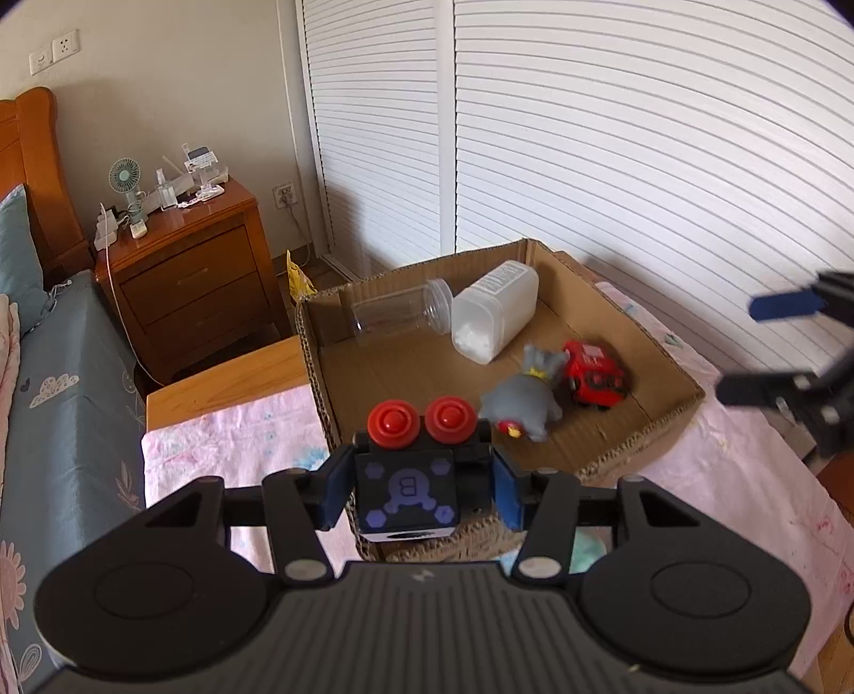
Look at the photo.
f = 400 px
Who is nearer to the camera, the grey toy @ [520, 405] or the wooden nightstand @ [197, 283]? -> the grey toy
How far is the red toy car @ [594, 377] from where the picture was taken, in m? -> 0.293 m
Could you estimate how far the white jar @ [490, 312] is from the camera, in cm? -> 31.7 cm
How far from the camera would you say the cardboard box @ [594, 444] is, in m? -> 0.287 m
